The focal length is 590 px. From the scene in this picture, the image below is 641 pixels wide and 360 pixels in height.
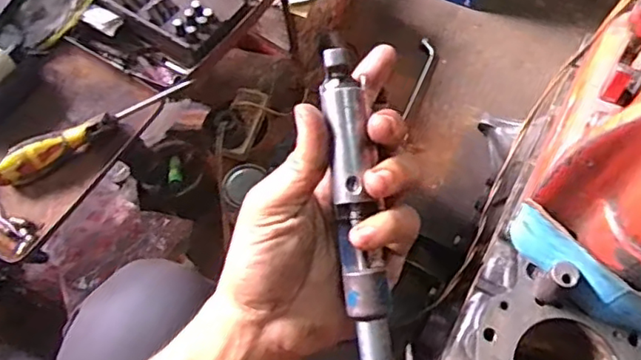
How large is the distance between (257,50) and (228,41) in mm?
370

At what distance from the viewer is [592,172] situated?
0.429 m

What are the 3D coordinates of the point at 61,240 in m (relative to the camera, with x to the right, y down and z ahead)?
(-0.323, 0.074, 0.766)

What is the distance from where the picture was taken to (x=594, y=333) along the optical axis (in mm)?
540

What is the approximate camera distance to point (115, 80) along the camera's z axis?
0.615 meters

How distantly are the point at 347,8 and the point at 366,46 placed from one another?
0.121 metres

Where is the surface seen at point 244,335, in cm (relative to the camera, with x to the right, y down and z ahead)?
(-3.8, 7.9, 31.3)

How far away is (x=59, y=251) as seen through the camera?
77.1 centimetres

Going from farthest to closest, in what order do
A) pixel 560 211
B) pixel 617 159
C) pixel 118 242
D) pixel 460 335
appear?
pixel 118 242 > pixel 460 335 > pixel 560 211 > pixel 617 159

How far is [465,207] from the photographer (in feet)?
3.207

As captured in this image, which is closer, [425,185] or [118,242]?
[118,242]

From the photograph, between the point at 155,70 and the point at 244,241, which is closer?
the point at 244,241

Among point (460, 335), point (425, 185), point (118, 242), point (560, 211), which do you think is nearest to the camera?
point (560, 211)

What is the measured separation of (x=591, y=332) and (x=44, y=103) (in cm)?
58.9

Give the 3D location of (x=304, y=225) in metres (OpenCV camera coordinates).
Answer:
(-0.007, 0.022, 0.296)

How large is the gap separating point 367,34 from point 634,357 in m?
0.712

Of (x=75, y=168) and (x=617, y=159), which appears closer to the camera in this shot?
(x=617, y=159)

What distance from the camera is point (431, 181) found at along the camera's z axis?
0.953 m

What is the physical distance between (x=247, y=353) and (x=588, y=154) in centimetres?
27.1

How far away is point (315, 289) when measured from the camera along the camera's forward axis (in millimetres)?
308

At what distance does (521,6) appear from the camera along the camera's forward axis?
3.797 feet

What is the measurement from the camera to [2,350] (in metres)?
0.850

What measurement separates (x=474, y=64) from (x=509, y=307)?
59.2cm
